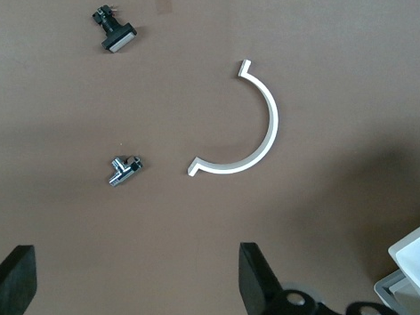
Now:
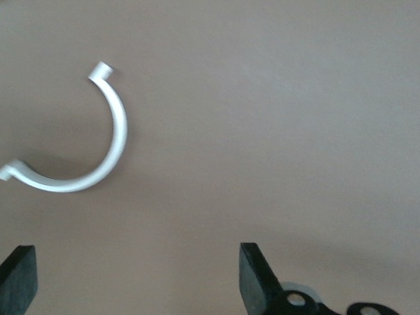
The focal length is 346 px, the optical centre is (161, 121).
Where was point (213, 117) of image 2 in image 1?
[343, 72]
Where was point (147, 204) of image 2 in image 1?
[308, 160]
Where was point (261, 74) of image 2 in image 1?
[375, 23]
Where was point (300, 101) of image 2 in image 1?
[416, 34]
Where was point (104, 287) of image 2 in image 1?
[292, 236]
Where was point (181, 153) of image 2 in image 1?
[326, 110]
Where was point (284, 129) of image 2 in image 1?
[408, 62]
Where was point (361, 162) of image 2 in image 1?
out of view
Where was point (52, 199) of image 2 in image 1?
[231, 180]
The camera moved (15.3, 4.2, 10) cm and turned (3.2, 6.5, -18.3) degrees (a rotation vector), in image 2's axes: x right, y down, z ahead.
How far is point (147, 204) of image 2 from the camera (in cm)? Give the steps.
Same point in image 1: (308, 160)
Lens distortion: small
Without the rotation = (308, 160) rotated by (-3.2, -6.5, 18.3) degrees = (244, 215)
Shift in x = 244 − 147 = 97 px
Pixels from centre = 244 − 161 = 83 px
Depth = (focal length × move right − pixels from centre × move ahead) / shift = (346 × 15.3 − 83 × 10) / 97 = (5293.8 − 830) / 97 = 4463.8 / 97 = 46.0 cm
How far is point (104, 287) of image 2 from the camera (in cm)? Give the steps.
Same point in image 1: (292, 236)
Lens distortion: small
Without the rotation = (292, 236) rotated by (-3.2, -6.5, 18.3) degrees = (207, 283)
Shift in x = 207 − 104 = 103 px
Pixels from centre = 207 − 161 = 46 px
Depth = (focal length × move right − pixels from centre × move ahead) / shift = (346 × 15.3 − 46 × 10) / 103 = (5293.8 − 460) / 103 = 4833.8 / 103 = 46.9 cm
